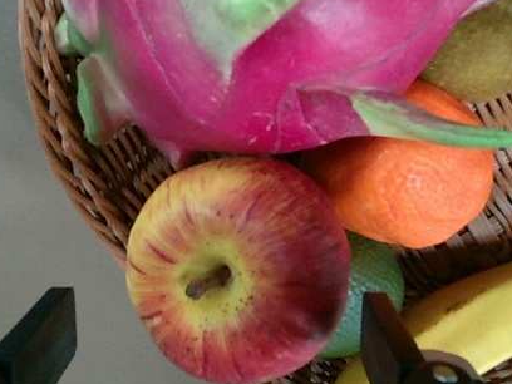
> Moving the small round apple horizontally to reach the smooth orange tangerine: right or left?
Right
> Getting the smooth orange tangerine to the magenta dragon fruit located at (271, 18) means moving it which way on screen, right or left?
Left
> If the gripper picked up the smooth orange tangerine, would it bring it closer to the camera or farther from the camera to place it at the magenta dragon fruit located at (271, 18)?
Closer
